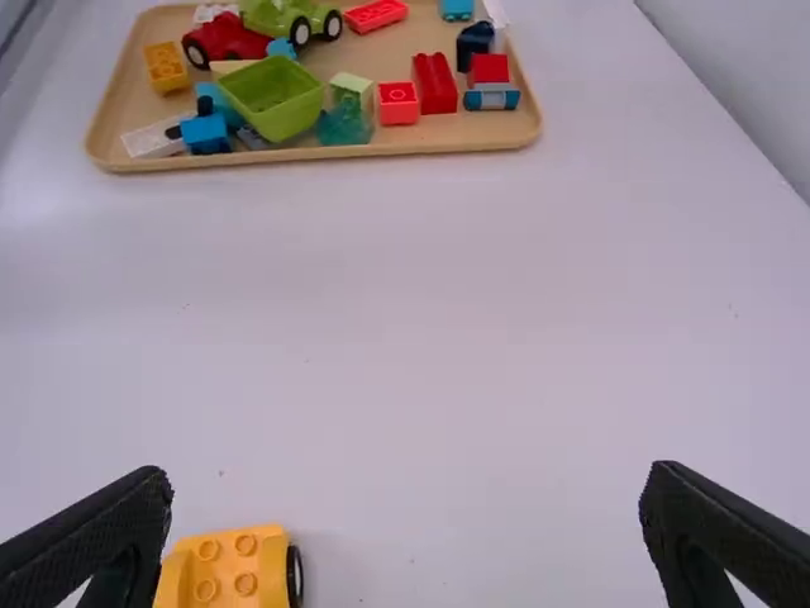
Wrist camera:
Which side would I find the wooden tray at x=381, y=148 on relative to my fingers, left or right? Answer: I'd say left.
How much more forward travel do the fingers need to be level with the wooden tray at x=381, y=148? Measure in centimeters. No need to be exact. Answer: Around 35 cm to go.
